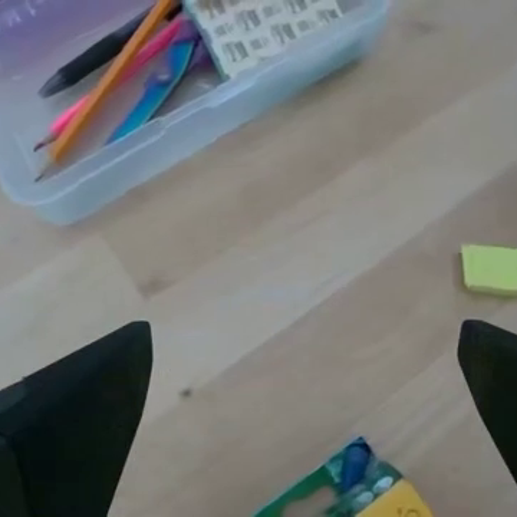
Quick check: fingertips to the box at <2, 49>, along the approach axis, how far?
A) 11.0 centimetres
B) 18.4 centimetres
=> B
Where do I need to move, side to side and up and down, to be pointing at the box at <2, 49>?
A) right: 15.8 centimetres; up: 7.9 centimetres
B) right: 15.8 centimetres; down: 7.9 centimetres
C) left: 15.8 centimetres; up: 7.9 centimetres
D) left: 15.8 centimetres; down: 7.9 centimetres
=> C
